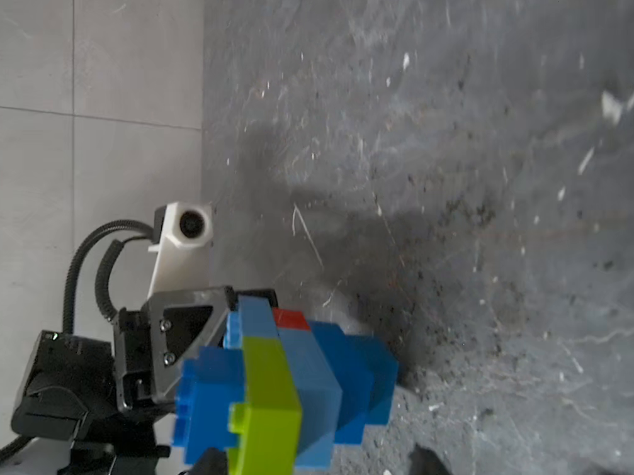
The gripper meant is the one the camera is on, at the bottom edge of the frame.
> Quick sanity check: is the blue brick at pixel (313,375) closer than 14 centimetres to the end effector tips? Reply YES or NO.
YES
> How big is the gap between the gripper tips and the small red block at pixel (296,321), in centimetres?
~12 centimetres
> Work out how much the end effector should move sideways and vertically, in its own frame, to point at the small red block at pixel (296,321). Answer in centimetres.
2 centimetres to the left, 5 centimetres down
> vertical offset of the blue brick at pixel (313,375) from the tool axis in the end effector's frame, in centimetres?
3 centimetres down
